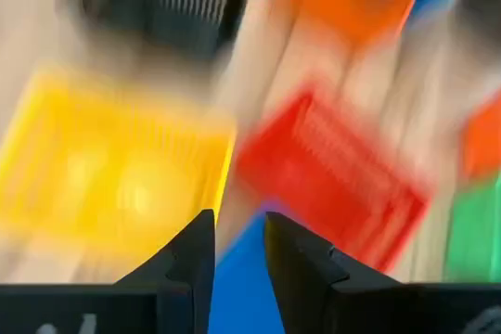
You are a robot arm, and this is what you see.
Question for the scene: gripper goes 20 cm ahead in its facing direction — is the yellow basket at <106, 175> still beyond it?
No.
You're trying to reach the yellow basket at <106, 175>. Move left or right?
Left.
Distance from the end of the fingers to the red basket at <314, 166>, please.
Around 21.0 cm.
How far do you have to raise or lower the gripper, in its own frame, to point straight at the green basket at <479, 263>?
12.2 cm down.
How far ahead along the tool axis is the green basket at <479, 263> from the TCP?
Around 13.2 cm.
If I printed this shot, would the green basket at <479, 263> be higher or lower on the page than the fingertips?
Lower.
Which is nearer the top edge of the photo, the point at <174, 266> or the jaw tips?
The jaw tips.
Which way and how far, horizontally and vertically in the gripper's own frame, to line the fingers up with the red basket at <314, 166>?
8.6 cm right and 4.7 cm down.
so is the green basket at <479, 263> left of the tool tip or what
No.
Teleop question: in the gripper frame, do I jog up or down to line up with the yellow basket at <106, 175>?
Down.
